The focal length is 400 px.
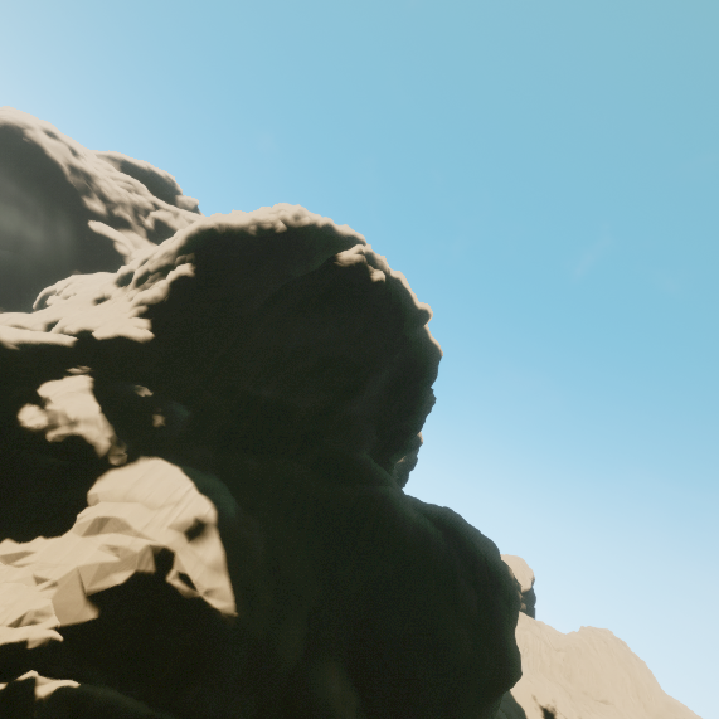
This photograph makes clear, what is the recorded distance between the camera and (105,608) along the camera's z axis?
17979 mm

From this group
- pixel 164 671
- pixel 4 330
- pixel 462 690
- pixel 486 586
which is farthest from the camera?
pixel 486 586

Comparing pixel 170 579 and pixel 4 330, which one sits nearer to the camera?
pixel 170 579

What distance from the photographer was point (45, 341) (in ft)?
79.9

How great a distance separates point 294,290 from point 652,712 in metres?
88.1

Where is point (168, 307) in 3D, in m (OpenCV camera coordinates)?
(-14.14, -3.84, 29.83)

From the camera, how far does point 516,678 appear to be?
31.4m

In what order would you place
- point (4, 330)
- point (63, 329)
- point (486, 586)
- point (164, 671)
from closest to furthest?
point (164, 671) < point (4, 330) < point (63, 329) < point (486, 586)

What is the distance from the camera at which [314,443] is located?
35753mm

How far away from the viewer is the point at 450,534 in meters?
39.9

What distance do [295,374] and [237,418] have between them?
602cm

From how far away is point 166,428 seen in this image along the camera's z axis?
2626 centimetres

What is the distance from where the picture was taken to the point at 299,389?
3569 cm

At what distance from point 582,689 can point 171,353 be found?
87513 mm

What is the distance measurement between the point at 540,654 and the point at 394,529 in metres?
64.7

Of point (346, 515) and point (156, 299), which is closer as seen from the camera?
point (156, 299)

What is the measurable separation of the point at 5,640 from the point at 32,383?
13.1 metres

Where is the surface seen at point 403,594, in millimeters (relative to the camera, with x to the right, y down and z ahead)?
(3479, 18582, 31979)

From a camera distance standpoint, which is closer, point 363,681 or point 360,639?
point 363,681

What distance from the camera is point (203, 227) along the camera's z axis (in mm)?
31116

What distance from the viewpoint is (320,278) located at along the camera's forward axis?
3266cm

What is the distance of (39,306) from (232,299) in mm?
33371

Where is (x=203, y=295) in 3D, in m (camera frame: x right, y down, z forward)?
(-11.68, -4.83, 30.19)
